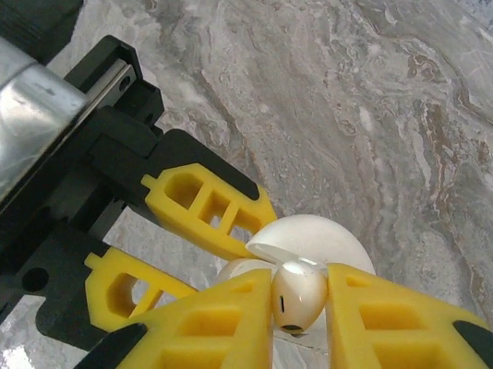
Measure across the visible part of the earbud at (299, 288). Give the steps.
True size ≈ 1.6 cm
Edge pixels: (299, 260), (299, 333)
Size in the image = 333 - 260 = 73 px
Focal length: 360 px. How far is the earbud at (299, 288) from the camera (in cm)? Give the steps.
Distance from the camera = focal length × true size / size in the image = 360 × 1.6 / 73 = 7.9 cm
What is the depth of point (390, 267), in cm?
32.9
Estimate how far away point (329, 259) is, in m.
0.111
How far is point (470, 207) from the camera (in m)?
0.369
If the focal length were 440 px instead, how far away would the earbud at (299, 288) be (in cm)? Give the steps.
Distance from the camera = focal length × true size / size in the image = 440 × 1.6 / 73 = 9.6 cm
